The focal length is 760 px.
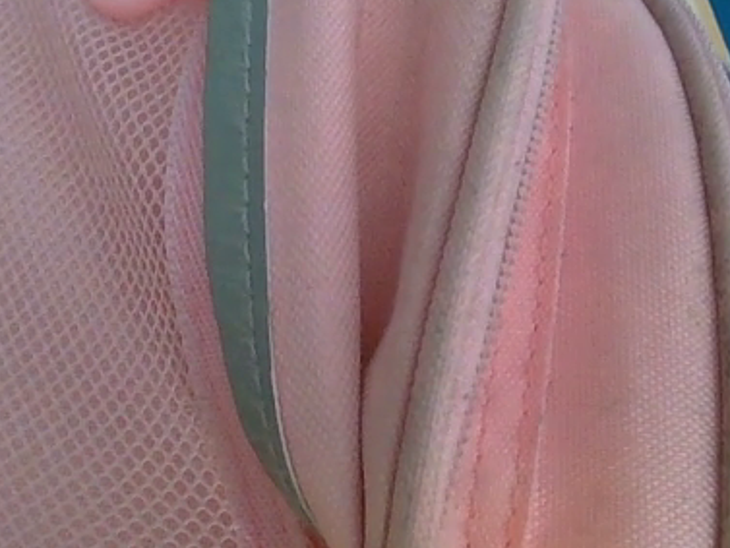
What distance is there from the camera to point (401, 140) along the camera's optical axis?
103 millimetres

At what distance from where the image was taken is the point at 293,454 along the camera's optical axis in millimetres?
90

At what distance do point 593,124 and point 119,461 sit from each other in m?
0.085

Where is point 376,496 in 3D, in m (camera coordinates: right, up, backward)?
(0.001, -0.024, -0.081)

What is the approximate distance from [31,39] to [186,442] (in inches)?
3.19

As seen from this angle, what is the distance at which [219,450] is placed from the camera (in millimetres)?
108

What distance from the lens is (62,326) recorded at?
12.1cm

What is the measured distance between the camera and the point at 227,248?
101 millimetres

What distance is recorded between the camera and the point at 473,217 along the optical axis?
86 mm

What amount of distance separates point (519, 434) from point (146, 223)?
0.067 metres

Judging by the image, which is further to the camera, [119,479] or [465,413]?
[119,479]

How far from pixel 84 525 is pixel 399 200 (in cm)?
6.5

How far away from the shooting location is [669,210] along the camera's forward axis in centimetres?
10.4

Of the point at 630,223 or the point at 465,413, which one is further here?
the point at 630,223

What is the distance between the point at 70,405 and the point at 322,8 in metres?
0.069

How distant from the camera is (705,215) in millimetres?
104

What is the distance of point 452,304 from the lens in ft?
0.272

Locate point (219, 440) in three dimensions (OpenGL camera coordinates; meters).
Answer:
(-0.021, -0.024, -0.109)

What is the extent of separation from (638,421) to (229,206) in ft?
0.195

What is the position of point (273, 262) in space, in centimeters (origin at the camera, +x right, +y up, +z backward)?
(-1.1, 0.1, -9.7)
